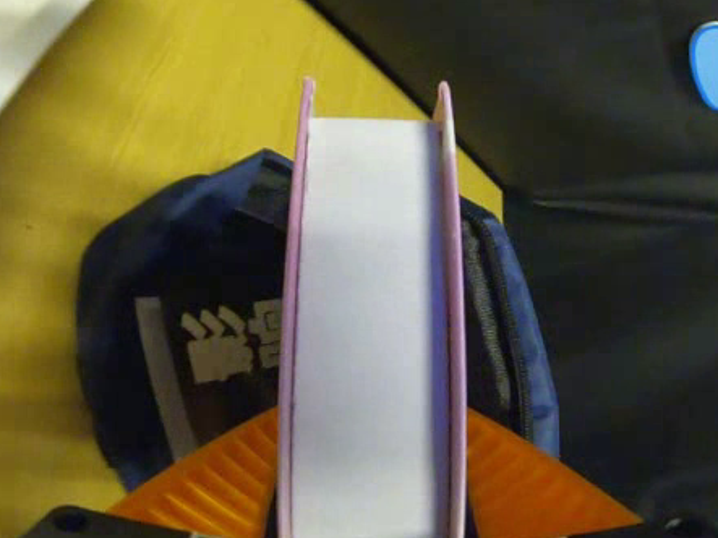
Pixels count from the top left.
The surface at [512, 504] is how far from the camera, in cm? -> 9.8 centimetres
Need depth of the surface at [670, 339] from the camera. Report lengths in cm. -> 57.2 centimetres
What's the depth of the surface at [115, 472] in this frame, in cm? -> 26.6 centimetres
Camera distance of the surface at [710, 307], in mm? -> 537 millimetres
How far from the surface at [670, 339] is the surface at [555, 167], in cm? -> 29.8 centimetres
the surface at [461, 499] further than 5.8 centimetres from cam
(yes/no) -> yes
